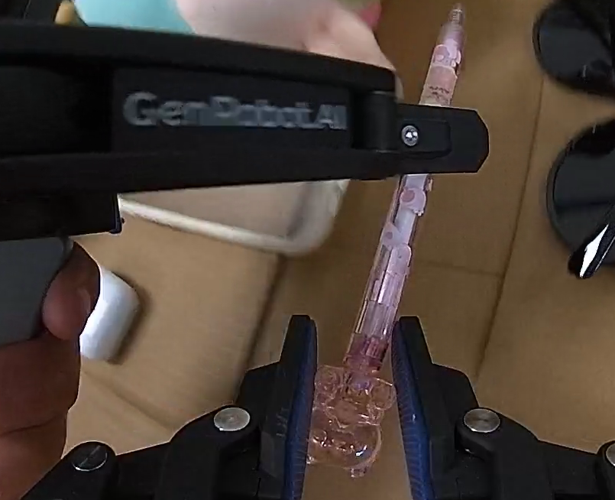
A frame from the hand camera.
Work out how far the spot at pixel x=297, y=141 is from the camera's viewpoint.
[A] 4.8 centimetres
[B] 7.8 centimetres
[B]
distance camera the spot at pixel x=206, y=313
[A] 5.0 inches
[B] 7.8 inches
[B]
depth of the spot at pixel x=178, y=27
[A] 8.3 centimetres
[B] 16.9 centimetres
[B]
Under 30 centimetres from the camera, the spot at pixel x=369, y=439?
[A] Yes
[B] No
[A]
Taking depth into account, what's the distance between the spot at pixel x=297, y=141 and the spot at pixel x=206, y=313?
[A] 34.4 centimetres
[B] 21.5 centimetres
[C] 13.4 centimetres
[C]
